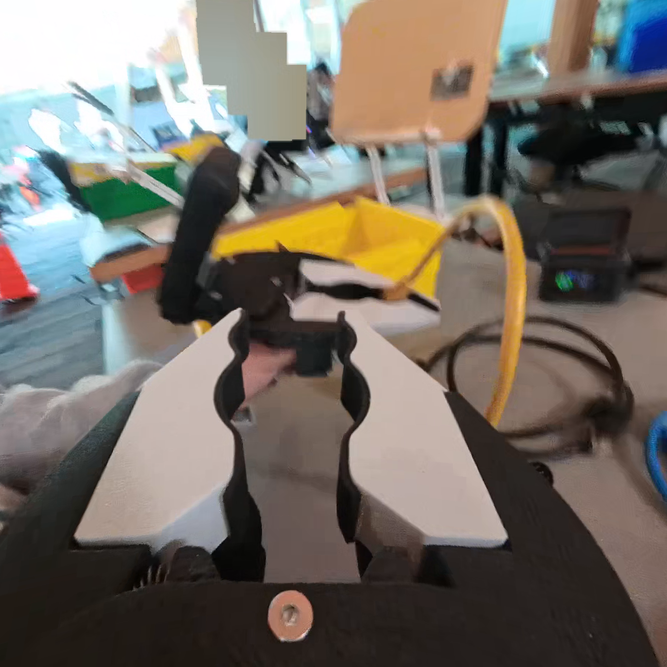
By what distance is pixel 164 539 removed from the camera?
0.060 m

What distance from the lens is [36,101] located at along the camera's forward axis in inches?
173.57

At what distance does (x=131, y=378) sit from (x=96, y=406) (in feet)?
0.120

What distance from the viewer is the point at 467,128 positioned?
1.921 ft

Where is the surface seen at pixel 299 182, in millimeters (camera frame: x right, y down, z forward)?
(-95, -382, 990)

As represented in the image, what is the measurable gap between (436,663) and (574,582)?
0.089 feet

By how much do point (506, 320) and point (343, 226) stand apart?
46.0 cm

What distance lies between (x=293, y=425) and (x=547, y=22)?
4.945 metres

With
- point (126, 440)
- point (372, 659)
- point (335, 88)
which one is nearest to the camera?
point (372, 659)

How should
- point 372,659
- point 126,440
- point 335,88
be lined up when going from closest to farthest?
point 372,659
point 126,440
point 335,88

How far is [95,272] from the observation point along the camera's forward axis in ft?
2.150

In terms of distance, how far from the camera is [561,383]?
1.176 ft

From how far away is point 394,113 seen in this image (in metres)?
0.677

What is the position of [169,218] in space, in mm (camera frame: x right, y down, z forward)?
(-384, -264, 865)

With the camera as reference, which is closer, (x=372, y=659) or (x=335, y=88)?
(x=372, y=659)

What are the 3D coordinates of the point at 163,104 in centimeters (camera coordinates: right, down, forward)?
(-217.7, -287.6, 477.6)

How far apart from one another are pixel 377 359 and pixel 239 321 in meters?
0.046

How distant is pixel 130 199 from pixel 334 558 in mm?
1048

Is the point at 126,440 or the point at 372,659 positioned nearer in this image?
the point at 372,659

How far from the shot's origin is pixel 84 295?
2724 millimetres

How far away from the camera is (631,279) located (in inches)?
19.18

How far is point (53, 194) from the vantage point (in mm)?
4674
